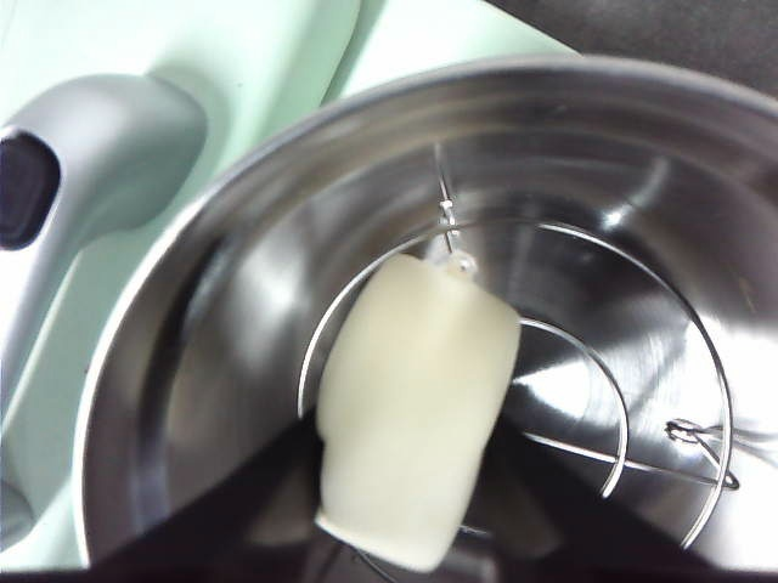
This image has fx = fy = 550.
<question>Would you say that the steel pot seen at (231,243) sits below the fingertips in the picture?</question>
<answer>no</answer>
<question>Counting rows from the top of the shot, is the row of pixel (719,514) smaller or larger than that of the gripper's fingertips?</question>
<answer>larger</answer>
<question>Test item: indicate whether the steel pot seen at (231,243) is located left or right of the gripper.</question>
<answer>left</answer>
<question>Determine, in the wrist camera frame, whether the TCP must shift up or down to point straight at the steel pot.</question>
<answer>up</answer>
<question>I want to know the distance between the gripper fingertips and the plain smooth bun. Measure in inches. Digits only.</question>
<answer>1.3</answer>
